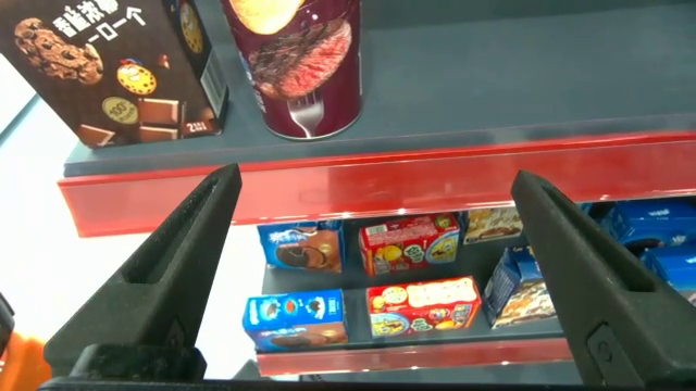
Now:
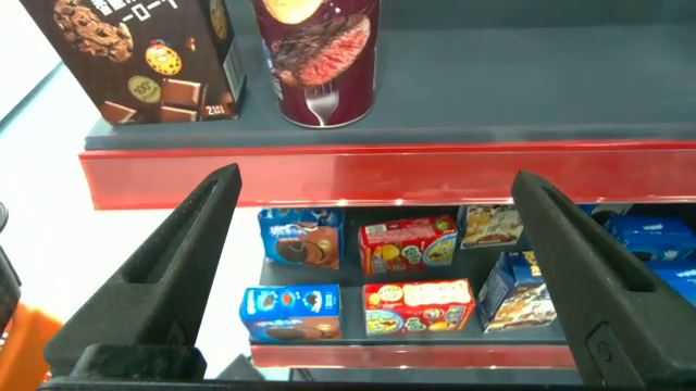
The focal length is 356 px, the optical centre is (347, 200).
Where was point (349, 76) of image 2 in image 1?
[333, 84]
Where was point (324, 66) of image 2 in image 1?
[306, 76]
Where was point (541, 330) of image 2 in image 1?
[550, 323]
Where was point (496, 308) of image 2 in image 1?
[503, 305]
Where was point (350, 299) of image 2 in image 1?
[354, 302]
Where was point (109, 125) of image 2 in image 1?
[88, 149]
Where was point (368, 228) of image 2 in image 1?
[368, 229]
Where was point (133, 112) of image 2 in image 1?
[111, 134]
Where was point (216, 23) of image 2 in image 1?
[190, 37]
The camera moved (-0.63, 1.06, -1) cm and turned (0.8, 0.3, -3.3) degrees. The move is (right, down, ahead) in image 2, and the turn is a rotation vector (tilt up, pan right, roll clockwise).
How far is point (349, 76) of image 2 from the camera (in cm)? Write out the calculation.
Match in image 1: (333, 84)
Lens distortion: small
Corrected for the turn = (333, 84) rotated by (-0.8, -0.3, 3.3) degrees = (338, 89)
Disparity in y = 89 - 76 = 13 px
Pixels from centre = 89 - 200 = -111 px
Depth = (focal length * move down - pixels from centre * move ahead) / disparity = (356 * 1.06 - (-111) * (-1)) / 13 = (377.36 - 111) / 13 = 266.36 / 13 = 20.5 cm
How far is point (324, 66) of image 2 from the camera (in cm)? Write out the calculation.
Match in image 1: (306, 76)
Lens distortion: small
Corrected for the turn = (306, 76) rotated by (-0.8, -0.3, 3.3) degrees = (311, 79)
Disparity in x = 311 - 324 = -13 px
Pixels from centre = 311 - 347 = -36 px
Depth = (focal length * move right - pixels from centre * move ahead) / disparity = (356 * (-0.63) - (-36) * (-1)) / (-13) = (-224.28 - 36) / (-13) = -260.28 / (-13) = 20.0 cm
